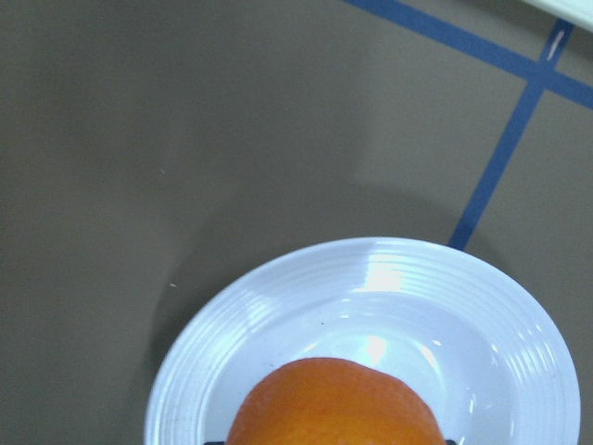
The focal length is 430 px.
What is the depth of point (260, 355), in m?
0.220
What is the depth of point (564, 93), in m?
0.218
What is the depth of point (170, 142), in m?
0.216
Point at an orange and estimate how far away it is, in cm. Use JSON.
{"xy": [324, 400], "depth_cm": 13.4}
